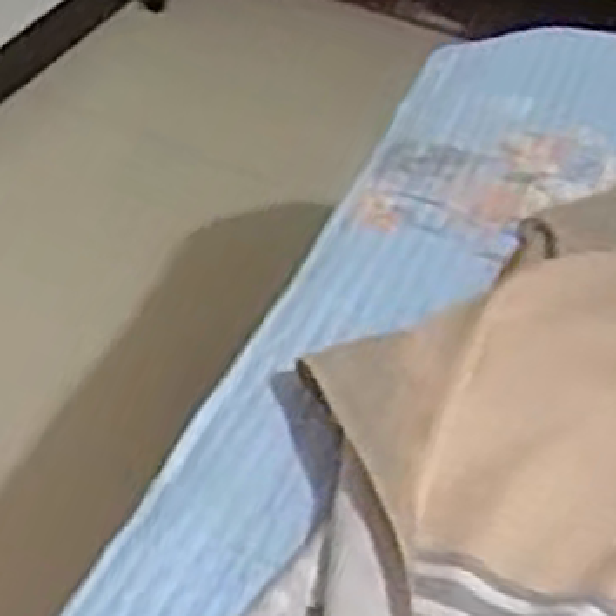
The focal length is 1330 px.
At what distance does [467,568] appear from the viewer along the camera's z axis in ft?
2.525

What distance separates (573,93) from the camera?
1157 mm

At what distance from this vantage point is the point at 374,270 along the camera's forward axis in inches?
38.46

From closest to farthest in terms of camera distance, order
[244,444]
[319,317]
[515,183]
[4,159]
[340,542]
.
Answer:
[340,542]
[244,444]
[319,317]
[515,183]
[4,159]

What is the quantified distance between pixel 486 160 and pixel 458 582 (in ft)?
1.323

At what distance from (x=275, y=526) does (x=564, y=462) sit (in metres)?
0.183

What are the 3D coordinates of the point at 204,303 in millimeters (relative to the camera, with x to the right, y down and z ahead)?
(-131, -6, 1695)

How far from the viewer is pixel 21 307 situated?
179.2cm

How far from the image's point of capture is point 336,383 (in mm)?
853

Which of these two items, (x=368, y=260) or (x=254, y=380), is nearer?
(x=254, y=380)

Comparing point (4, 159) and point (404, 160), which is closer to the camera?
point (404, 160)

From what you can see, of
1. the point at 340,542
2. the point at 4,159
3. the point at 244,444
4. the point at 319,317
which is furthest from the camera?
the point at 4,159

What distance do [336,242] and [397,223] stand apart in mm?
49

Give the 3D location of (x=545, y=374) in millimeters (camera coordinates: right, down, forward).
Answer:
(149, 41, 872)

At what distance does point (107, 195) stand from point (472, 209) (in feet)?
3.056

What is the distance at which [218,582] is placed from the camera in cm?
75.8

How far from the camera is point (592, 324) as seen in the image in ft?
2.971

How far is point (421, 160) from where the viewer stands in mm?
1060

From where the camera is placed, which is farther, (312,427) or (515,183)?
(515,183)

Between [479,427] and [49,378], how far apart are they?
39.60 inches

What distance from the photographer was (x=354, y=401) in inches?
33.39

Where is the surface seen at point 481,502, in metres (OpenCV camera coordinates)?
(0.100, 0.112, 0.813)

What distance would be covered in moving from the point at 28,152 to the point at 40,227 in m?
0.157
